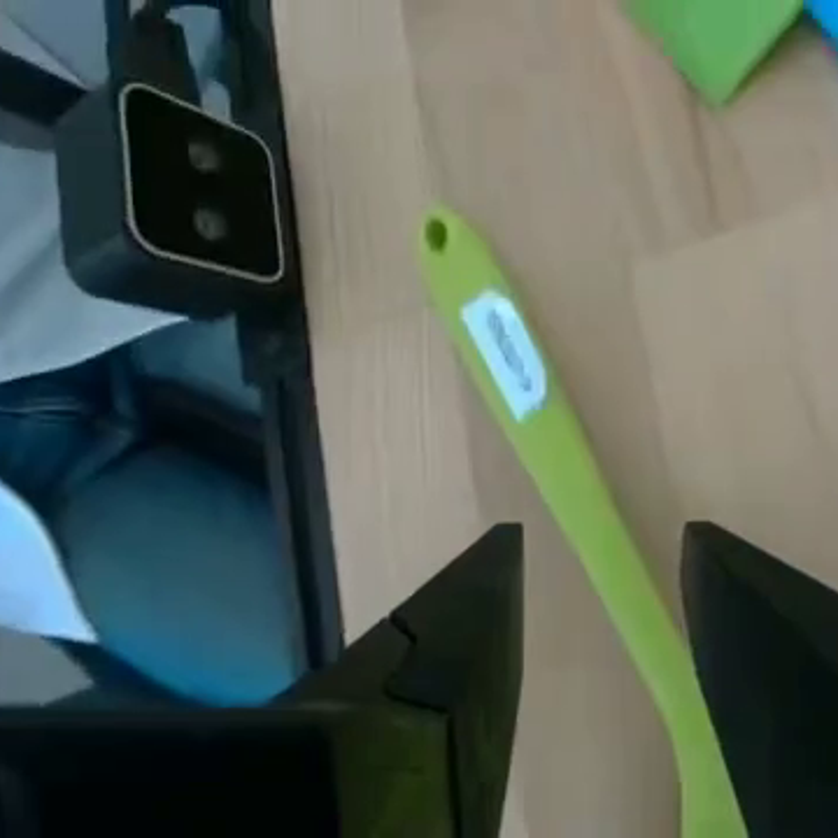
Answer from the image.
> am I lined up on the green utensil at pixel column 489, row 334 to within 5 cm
yes
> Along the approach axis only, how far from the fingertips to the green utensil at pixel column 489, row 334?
6.5 cm
